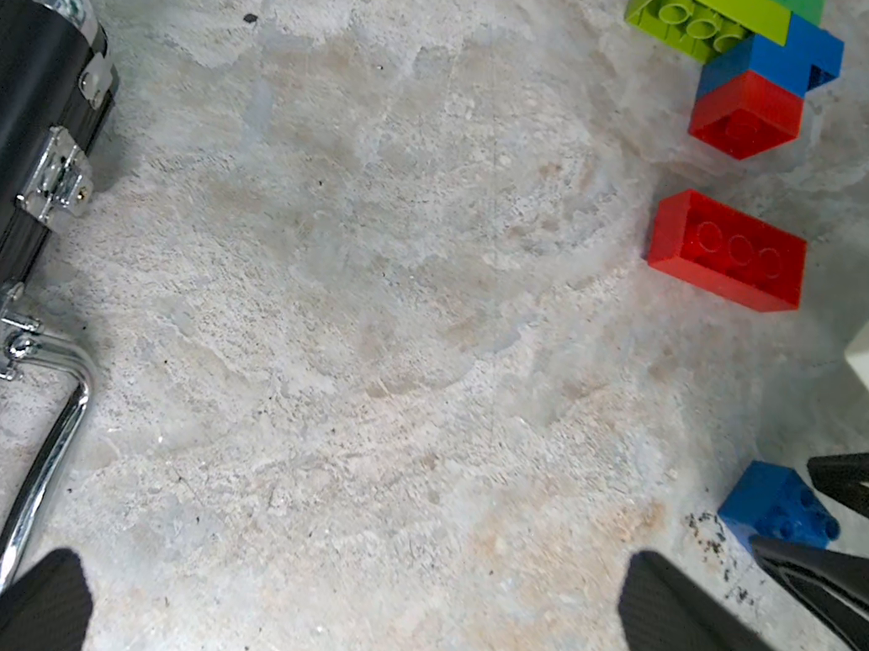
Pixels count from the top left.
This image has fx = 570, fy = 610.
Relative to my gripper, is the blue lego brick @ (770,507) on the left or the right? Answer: For alignment with the blue lego brick @ (770,507), the direction of travel is right.
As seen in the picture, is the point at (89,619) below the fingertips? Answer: Yes.
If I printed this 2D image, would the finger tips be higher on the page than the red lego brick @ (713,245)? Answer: No.
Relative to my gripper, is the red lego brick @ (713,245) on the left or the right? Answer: For alignment with the red lego brick @ (713,245), the direction of travel is right.
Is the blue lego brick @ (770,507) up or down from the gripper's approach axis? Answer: In the gripper's frame, the vertical direction toward the blue lego brick @ (770,507) is down.
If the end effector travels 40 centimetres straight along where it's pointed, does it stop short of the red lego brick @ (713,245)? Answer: no
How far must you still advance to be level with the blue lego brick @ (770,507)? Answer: Moving straight along its axis, the tool tip reaches the level of the blue lego brick @ (770,507) after 4 inches.
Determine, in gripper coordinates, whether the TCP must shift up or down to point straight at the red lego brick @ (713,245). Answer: To aim directly at the red lego brick @ (713,245), the end effector must shift, in its own frame, down.
